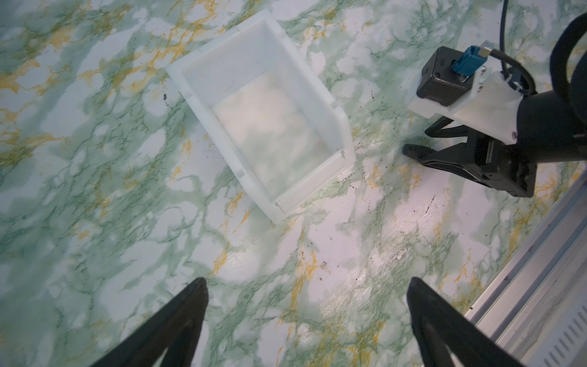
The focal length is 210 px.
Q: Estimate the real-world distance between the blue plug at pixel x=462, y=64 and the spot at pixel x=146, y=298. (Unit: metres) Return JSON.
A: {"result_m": 0.378}
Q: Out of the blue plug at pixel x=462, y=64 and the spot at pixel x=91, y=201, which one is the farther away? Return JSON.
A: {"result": "spot at pixel x=91, y=201"}
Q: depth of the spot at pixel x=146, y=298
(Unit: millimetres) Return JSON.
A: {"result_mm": 237}
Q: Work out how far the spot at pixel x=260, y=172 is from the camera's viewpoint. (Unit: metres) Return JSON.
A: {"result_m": 0.266}
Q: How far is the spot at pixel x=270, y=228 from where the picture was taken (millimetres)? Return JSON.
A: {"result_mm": 258}
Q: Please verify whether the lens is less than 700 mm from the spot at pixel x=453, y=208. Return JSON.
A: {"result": true}
